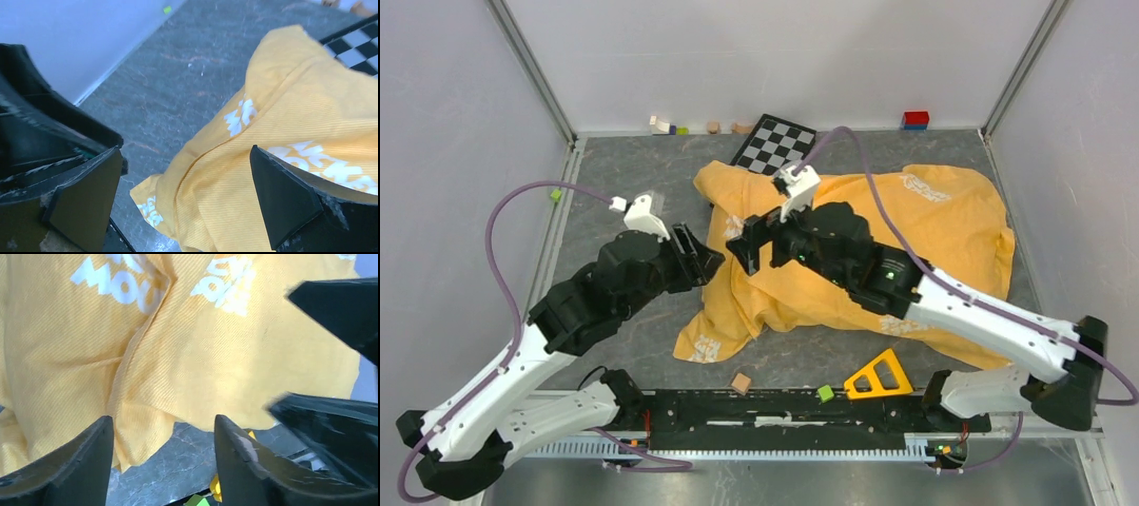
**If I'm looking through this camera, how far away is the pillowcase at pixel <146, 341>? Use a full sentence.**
The pillowcase at pixel <146, 341> has a depth from the camera of 0.247m.

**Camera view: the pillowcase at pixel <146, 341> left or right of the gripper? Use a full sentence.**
To bring the tool in line with the pillowcase at pixel <146, 341>, nudge it left.

